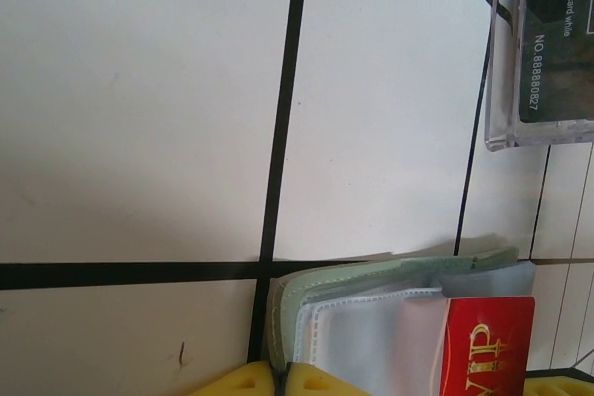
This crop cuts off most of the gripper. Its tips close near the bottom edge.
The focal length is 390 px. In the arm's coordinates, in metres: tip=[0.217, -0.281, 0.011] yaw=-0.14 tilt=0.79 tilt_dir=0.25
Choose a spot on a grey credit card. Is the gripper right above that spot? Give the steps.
Grey credit card: pixel (557, 44)
Going straight down, the gripper lands at: (268, 377)
Error right in the picture: about 0.126 m
Error up in the picture: about 0.096 m
Picture right, in the arm's axes = (cos(yaw), sin(yaw)) = (cos(-0.14), sin(-0.14)) = (0.990, -0.140)
Picture up, in the arm's axes = (-sin(yaw), cos(yaw)) = (0.140, 0.990)
Move = error right * picture right + error up * picture up = 0.126 * (0.990, -0.140) + 0.096 * (0.140, 0.990) = (0.138, 0.077) m
Goal = tip + move = (0.217, -0.281) + (0.138, 0.077) = (0.355, -0.204) m
Distance to move = sqrt(0.138^2 + 0.077^2) = 0.158 m
Lined up (within 0.02 m)? 0.158 >= 0.02, so no
